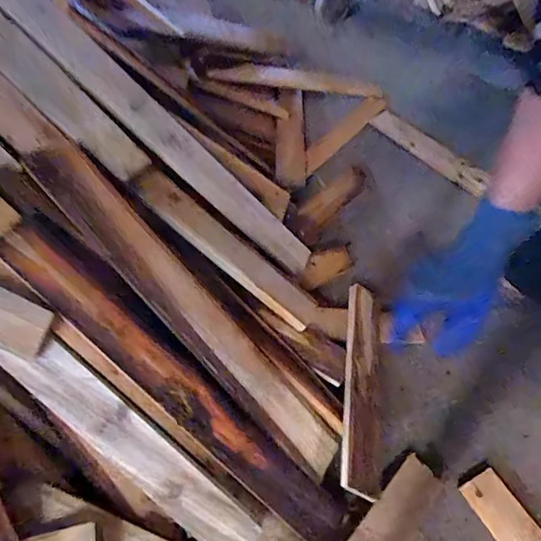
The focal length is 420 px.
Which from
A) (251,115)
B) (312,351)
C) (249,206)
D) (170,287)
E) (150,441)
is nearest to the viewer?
(150,441)

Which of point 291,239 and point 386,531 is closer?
point 386,531

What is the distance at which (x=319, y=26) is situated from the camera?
4.376 feet

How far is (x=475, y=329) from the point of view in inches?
26.52

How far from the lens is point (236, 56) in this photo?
2.861ft

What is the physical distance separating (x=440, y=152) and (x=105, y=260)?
778mm

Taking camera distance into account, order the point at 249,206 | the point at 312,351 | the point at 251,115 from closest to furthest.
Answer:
1. the point at 312,351
2. the point at 249,206
3. the point at 251,115

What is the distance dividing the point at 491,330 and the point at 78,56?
28.28 inches

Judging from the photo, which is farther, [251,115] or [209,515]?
[251,115]

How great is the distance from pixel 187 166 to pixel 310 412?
375 millimetres

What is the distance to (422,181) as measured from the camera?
0.889m

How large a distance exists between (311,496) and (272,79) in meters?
0.837

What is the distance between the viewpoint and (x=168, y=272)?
51.0 cm

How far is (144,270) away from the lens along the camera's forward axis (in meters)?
0.493

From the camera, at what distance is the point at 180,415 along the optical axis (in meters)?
0.444

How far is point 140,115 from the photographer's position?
1.853ft

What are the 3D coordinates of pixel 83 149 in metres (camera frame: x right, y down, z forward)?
(-0.226, -0.147, 0.520)

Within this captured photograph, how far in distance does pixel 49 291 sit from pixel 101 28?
36.9 cm

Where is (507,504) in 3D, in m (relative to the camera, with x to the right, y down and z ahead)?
(0.289, 0.285, 0.504)

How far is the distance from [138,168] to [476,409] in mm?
577

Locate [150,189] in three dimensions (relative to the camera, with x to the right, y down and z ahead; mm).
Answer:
(-158, -106, 561)

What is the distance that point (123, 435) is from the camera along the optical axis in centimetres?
43.1

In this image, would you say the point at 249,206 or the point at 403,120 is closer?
the point at 249,206
